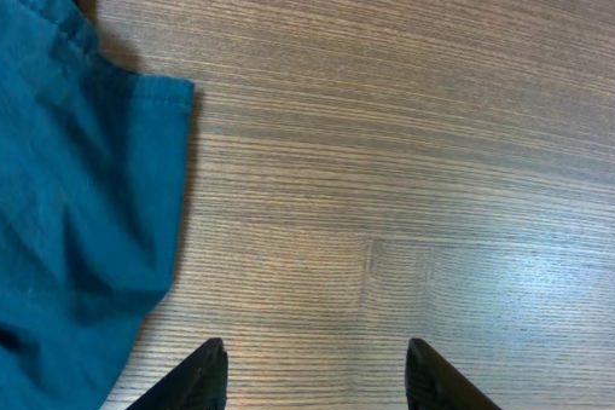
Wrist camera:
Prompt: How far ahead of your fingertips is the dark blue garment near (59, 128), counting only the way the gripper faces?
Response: 3.0 in.

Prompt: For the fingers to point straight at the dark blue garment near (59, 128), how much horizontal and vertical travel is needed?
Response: Left by 3.8 in; up by 1.5 in.

